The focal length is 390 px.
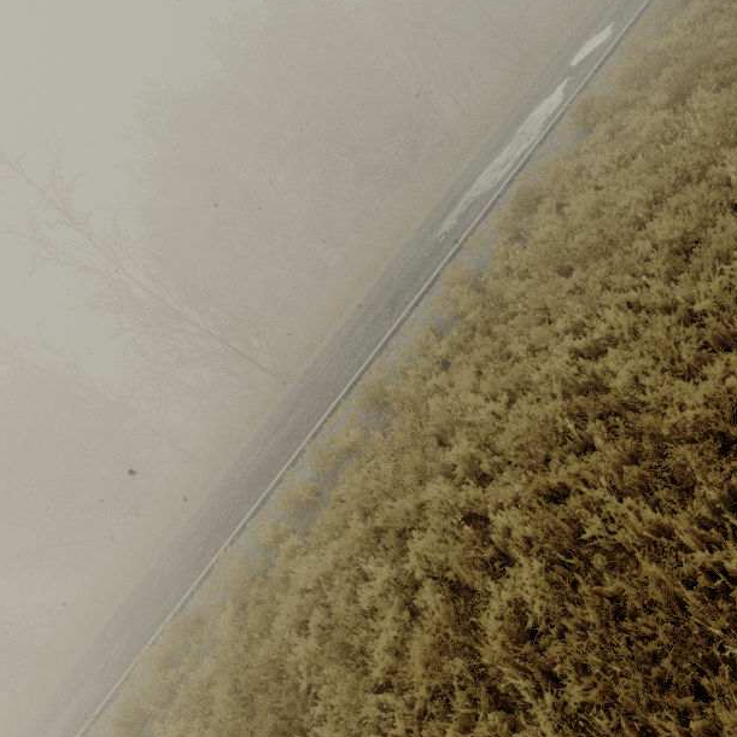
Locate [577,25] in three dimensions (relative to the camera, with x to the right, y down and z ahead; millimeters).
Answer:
(10543, -17313, 19917)

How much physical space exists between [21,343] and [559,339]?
28.0 m

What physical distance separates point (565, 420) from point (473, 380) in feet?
6.58

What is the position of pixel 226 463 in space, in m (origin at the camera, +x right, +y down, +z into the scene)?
(-6.99, 4.69, 18.77)

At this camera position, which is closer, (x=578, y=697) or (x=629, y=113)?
(x=578, y=697)

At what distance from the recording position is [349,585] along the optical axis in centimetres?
540

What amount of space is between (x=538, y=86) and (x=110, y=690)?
27043 millimetres

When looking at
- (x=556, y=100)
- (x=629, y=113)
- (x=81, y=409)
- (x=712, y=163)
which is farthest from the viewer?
(x=81, y=409)

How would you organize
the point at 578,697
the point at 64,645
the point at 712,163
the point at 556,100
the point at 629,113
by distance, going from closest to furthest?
1. the point at 578,697
2. the point at 712,163
3. the point at 629,113
4. the point at 556,100
5. the point at 64,645

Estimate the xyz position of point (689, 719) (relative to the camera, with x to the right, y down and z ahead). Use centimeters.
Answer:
(213, 234, 256)

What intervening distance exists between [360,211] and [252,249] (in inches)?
393

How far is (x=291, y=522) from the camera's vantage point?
8.94 meters

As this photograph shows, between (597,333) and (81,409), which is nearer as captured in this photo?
(597,333)

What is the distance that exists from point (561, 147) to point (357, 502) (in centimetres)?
1100

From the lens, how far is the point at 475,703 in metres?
3.63

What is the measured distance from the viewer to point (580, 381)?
487cm

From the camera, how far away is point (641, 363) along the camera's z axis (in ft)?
13.6

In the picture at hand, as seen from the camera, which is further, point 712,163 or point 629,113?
point 629,113

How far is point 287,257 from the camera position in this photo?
3482 centimetres

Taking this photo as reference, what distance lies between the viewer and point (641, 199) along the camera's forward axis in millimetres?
6553

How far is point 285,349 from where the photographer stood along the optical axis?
27.7 metres

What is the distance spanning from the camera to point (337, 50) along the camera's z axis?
28.5 meters
